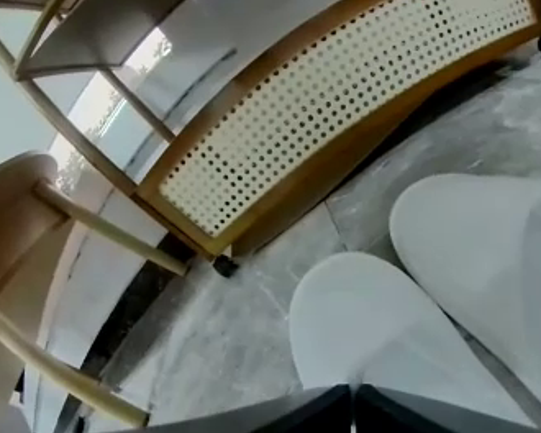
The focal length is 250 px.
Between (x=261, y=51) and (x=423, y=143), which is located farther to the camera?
(x=261, y=51)

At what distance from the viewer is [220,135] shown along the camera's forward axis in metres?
0.315

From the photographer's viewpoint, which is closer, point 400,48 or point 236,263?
point 400,48

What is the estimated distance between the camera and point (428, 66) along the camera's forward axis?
0.829 ft

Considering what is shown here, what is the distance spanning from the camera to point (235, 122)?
307 mm

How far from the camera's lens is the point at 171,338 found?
449mm

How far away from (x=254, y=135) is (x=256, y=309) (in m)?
0.206

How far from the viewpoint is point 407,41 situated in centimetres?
24.5

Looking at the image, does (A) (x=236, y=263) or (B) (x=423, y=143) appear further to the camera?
(A) (x=236, y=263)

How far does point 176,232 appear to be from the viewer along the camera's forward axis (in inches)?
14.71

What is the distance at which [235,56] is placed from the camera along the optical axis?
0.544 meters

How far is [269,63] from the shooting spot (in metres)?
0.276

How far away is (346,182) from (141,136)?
51.1 centimetres

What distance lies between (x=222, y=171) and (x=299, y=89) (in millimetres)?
135

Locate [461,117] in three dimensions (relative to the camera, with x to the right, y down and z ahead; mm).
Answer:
(234, -145, 259)

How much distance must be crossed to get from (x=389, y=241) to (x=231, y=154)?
21.9cm

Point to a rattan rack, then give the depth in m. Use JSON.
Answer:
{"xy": [340, 71], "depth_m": 0.272}

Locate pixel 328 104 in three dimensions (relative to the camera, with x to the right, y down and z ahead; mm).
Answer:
(62, -136, 290)
